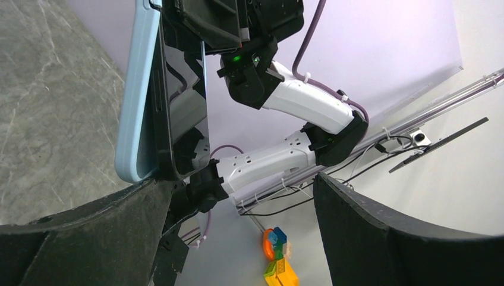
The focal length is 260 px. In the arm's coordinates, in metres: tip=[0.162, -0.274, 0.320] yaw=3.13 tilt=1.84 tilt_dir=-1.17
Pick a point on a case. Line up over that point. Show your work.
Case: at (138, 101)
Going straight down, the gripper lands: below the picture
Gap right in the picture ≈ -0.064 m
Gap up in the picture ≈ -0.017 m (as if seen from straight overhead; perspective puts the point's pixel above the landing spot)
Picture right, in the arm's axes = (cos(yaw), sin(yaw)) = (cos(3.13), sin(3.13)) = (-1.000, 0.012)
Picture up, in the arm's axes = (-sin(yaw), cos(yaw)) = (-0.012, -1.000)
Move = gap right × picture right + gap up × picture up = -0.064 × (-1.000, 0.012) + (-0.017) × (-0.012, -1.000) = (0.064, 0.016) m
New position = tip + move = (0.162, -0.274) + (0.064, 0.016) = (0.226, -0.258) m
Length of the move = √(0.064² + 0.016²) = 0.066 m
Lined up to begin with (within 0.02 m)? 0.066 ≥ 0.02, so no
